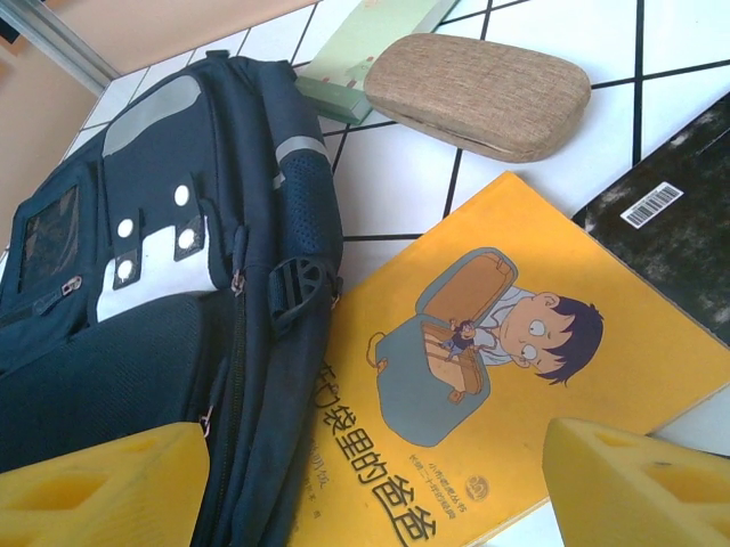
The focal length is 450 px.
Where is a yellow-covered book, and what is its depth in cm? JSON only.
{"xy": [503, 325], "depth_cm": 21.0}
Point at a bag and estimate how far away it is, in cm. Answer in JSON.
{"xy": [171, 285], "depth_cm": 28.5}
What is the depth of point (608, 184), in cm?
23.3
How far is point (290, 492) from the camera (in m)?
0.215
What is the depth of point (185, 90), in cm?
33.3
